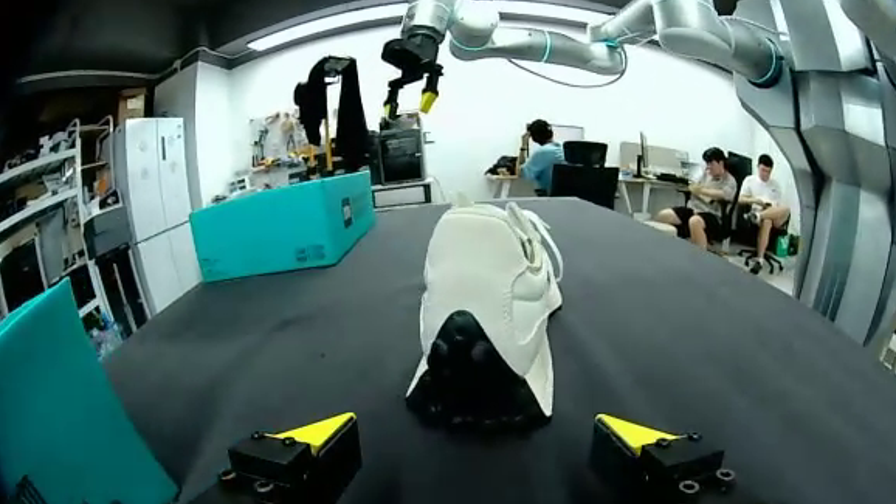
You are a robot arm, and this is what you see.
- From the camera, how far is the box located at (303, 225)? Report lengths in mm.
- 457mm.
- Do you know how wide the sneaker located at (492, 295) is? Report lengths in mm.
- 69mm.
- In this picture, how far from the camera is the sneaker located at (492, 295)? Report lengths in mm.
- 149mm.
